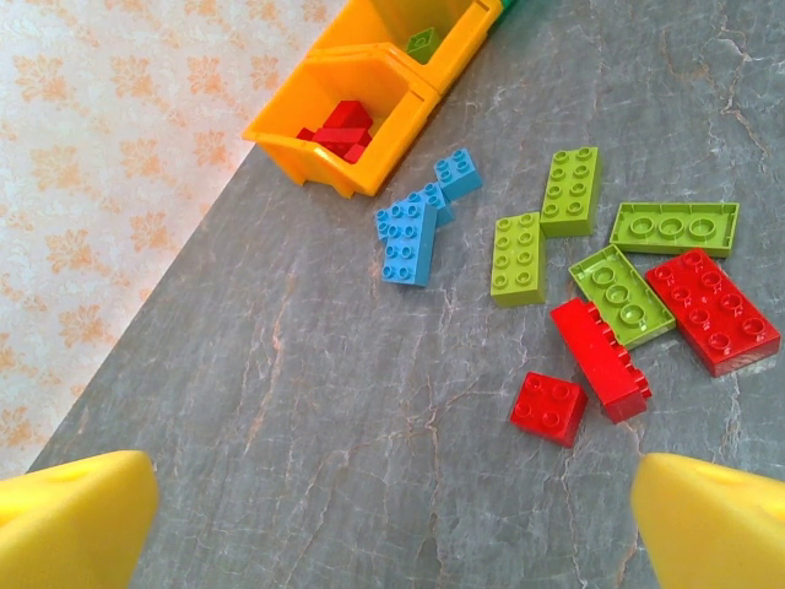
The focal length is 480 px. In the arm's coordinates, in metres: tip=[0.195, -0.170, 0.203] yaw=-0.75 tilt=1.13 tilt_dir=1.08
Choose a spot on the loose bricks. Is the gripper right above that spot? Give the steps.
Loose bricks: pixel (570, 190)
Where the gripper would land: (593, 569)
Error right in the picture ≈ 0.040 m, ignoring height (the point only appears left of the landing spot because of the viewpoint)
Error up in the picture ≈ 0.222 m
Picture right, in the arm's axes = (cos(yaw), sin(yaw)) = (cos(-0.75), sin(-0.75)) = (0.732, -0.682)
Picture up, in the arm's axes = (-sin(yaw), cos(yaw)) = (0.682, 0.732)
Move = error right · picture right + error up · picture up = 0.040 · (0.732, -0.682) + 0.222 · (0.682, 0.732) = (0.181, 0.135) m
Goal = tip + move = (0.195, -0.170) + (0.181, 0.135) = (0.376, -0.035) m
Distance to move = √(0.181² + 0.135²) = 0.226 m
Lined up (within 0.02 m)? 0.226 ≥ 0.02, so no
